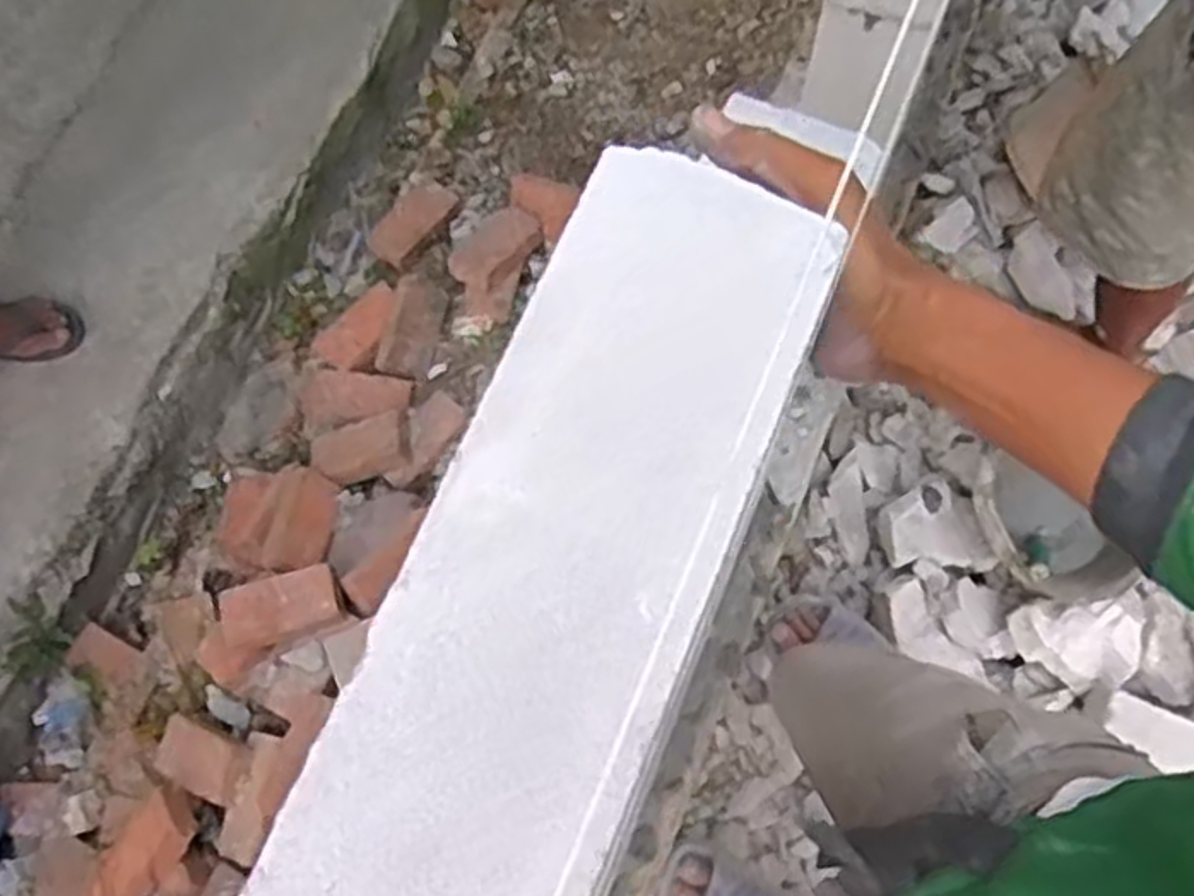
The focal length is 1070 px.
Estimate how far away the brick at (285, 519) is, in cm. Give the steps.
Edges: (218, 519), (337, 519)
Physical span: about 17.8 cm
Span in the image = 337 - 218 = 119 px
Depth = focal length * physical span / span in the image = 1070 * 17.8 / 119 = 160.1 cm
